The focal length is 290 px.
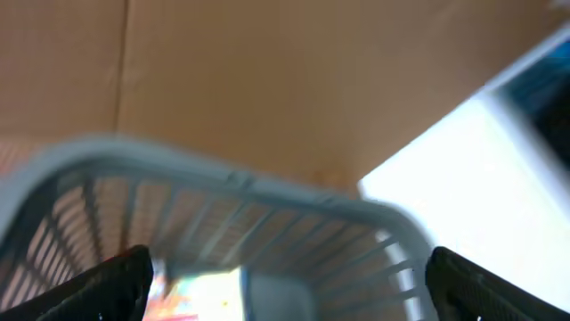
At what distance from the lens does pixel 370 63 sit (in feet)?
1.478

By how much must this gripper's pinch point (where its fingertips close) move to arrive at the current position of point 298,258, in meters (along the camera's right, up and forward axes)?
(0.020, -0.116, 0.350)

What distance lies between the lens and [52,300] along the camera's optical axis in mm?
63

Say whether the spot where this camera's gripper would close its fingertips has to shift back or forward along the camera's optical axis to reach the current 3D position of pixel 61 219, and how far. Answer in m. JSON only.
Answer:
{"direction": "forward", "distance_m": 0.153}

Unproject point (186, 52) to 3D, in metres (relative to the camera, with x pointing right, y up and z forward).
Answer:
(-0.133, 0.144, 0.383)

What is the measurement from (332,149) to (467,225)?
0.293 metres

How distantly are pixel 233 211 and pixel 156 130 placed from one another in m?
0.252

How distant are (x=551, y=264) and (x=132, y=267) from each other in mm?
581

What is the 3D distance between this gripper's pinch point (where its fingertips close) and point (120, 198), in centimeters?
25.1

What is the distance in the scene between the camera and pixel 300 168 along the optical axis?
0.652 meters

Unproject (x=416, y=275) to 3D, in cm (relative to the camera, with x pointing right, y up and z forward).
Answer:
(16.0, -14.2, 35.4)

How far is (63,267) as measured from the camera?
28.4 cm

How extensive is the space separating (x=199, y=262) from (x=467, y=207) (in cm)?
49.3

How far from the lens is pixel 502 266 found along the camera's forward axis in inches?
19.09

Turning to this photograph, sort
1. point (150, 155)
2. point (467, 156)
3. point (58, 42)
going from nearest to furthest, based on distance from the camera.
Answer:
1. point (150, 155)
2. point (58, 42)
3. point (467, 156)

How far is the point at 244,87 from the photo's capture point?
0.447 m

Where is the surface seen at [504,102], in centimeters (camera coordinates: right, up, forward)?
(40.1, 10.6, 52.6)

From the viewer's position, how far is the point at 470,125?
1.847 ft

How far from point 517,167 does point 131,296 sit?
601 millimetres

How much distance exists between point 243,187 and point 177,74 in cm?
21.9

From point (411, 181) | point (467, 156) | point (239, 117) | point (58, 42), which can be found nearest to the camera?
point (58, 42)

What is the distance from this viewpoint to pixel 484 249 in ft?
1.678

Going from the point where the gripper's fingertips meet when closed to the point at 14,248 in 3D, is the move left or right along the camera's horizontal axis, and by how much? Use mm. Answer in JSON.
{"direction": "left", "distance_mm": 187}

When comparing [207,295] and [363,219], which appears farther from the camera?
[207,295]

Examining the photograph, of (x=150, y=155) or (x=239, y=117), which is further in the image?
(x=239, y=117)

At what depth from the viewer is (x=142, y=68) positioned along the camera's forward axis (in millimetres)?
391
